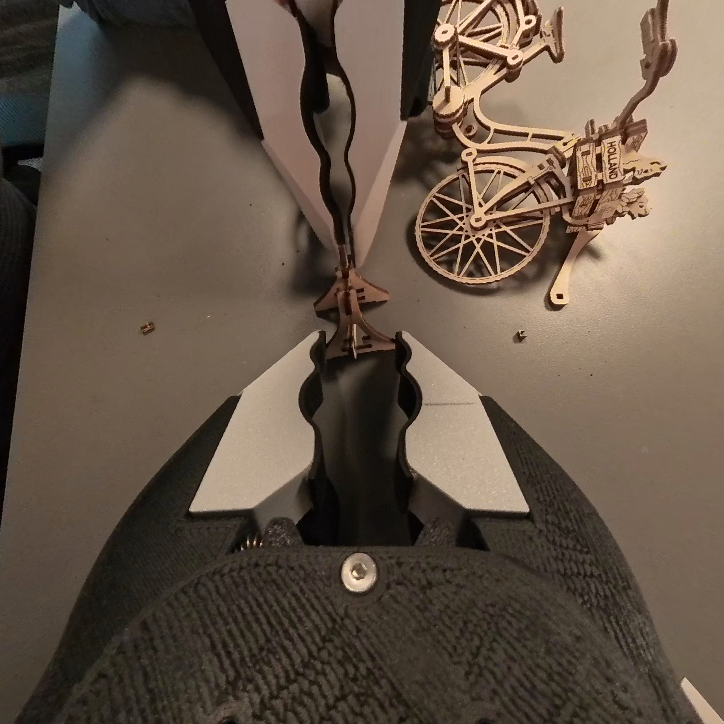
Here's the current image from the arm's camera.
line length pixel (171, 509) to pixel (387, 143) (centimetres):
14.5
pixel (171, 509) range from camera (centimetres):
6.4
pixel (112, 144) z distance from camera (centimetres):
21.4
pixel (24, 48) distance from viewpoint (centimetres):
147.8
